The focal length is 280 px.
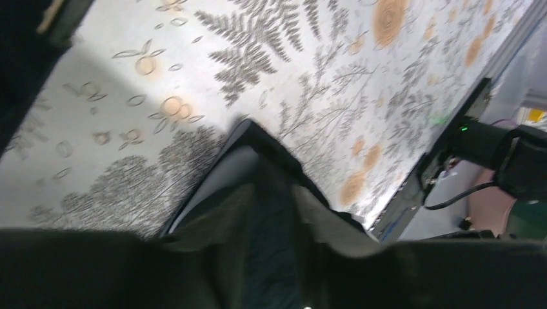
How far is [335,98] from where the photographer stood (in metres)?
0.230

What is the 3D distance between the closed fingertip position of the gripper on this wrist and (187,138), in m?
0.059

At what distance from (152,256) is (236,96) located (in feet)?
0.466

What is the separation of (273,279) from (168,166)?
0.486 ft

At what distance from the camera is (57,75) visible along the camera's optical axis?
114 mm

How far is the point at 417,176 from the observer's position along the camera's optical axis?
1.360 ft

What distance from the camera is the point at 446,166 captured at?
45.2 cm

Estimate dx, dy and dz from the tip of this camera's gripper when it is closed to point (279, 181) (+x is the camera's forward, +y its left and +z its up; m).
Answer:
(0.064, -0.006, 0.000)

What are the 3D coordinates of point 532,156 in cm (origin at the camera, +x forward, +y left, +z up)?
(34.4, -32.3, 0.1)

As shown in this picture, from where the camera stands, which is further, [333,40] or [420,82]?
[420,82]

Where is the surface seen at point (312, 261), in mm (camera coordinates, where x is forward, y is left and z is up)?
(69, -9, -26)

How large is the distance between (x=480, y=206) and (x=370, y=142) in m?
0.607

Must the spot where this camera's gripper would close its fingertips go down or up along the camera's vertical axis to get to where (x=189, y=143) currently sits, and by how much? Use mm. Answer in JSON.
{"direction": "up", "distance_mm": 27}

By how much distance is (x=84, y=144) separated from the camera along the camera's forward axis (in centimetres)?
13.0

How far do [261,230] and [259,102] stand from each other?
10.4cm

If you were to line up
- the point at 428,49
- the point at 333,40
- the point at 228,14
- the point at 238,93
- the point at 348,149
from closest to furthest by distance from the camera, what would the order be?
the point at 228,14, the point at 238,93, the point at 333,40, the point at 348,149, the point at 428,49

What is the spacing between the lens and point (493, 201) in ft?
2.123

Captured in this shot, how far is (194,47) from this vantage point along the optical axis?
14.4cm

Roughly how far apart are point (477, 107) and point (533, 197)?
0.522 feet

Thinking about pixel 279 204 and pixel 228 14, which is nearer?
pixel 228 14

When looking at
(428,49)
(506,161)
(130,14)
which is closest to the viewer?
(130,14)

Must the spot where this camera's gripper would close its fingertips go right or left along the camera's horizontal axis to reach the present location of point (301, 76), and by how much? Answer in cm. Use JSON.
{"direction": "right", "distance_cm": 2.1}

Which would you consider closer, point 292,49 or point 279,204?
point 292,49

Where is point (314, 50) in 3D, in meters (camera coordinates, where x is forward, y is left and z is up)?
(0.196, -0.028, 0.076)

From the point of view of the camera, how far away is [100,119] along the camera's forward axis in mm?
130

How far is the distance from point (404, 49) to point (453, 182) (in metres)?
0.406

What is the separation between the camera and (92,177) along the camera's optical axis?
5.43 inches
